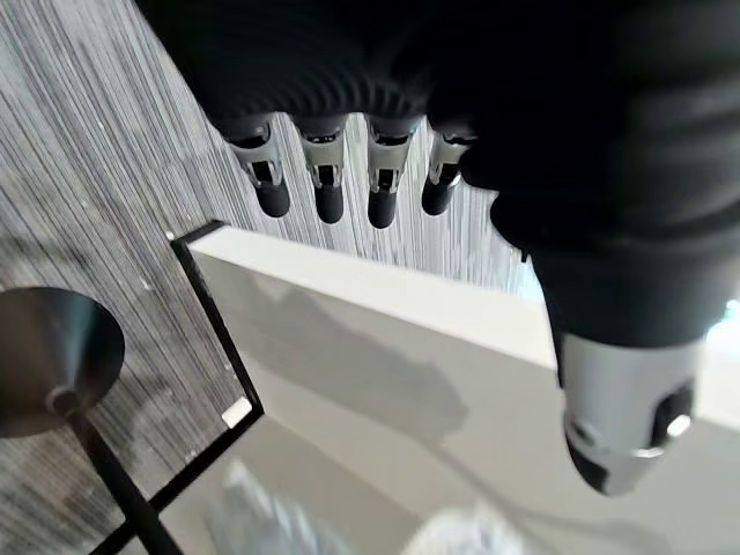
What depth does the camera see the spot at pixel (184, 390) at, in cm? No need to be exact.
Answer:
Roughly 80 centimeters from the viewpoint.
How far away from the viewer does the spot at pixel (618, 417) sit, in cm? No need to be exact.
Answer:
About 8 centimeters.
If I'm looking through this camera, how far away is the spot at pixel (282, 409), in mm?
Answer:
It's roughly 836 millimeters from the lens.
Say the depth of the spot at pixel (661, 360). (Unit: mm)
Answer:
That's 67 millimeters.
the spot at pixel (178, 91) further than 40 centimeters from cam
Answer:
Yes.
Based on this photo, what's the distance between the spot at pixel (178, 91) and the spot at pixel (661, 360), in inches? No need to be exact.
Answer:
It's about 31 inches.
